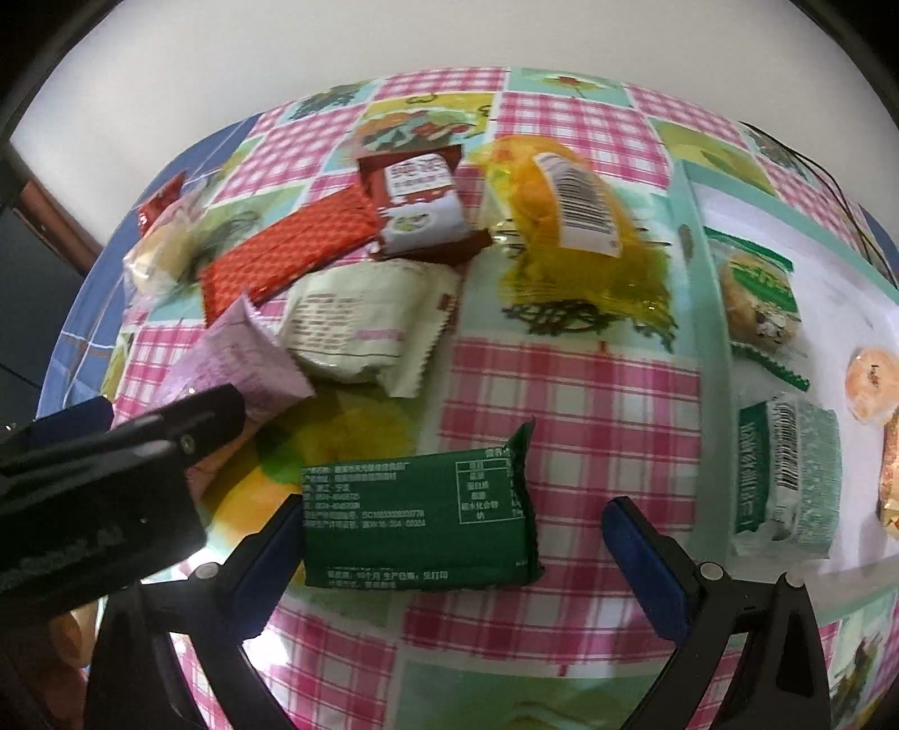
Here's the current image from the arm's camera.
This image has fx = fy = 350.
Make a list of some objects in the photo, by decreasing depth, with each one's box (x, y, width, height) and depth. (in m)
red snack packet: [201, 185, 177, 142]; 0.162 m
clear plastic snack packet: [279, 259, 181, 139]; 0.123 m
pink snack packet: [148, 294, 166, 206]; 0.109 m
yellow snack packet: [470, 135, 206, 198]; 0.100 m
dark green snack packet: [302, 422, 241, 168]; 0.092 m

